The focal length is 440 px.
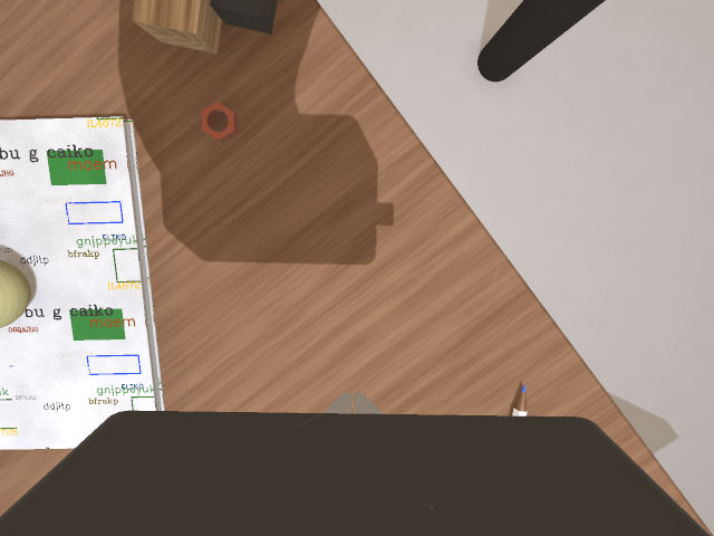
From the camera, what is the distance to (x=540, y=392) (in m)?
0.299

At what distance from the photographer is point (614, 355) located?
3.796 ft

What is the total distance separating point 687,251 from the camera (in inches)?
43.60

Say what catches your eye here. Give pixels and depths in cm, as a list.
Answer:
- nut (211, 115): 26.5 cm
- cube (180, 22): 23.0 cm
- book (74, 281): 27.8 cm

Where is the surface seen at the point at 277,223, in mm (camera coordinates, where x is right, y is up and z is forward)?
(-52, 28, 282)

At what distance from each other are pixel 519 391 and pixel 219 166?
0.817 feet

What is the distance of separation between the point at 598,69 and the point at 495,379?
1035 mm

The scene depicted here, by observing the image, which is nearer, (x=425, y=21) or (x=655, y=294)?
(x=425, y=21)

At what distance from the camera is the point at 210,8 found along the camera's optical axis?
0.242 m

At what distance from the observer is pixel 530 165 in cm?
107.6

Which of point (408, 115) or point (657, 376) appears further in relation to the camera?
point (657, 376)

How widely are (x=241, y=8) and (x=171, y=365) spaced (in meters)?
0.226

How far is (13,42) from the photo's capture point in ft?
0.869

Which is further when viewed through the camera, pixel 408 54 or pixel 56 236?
pixel 408 54

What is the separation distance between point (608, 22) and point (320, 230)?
3.615ft

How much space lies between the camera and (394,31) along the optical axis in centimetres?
102.7

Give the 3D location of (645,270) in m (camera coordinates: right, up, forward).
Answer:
(0.738, -0.007, 1.117)

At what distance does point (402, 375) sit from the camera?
299mm
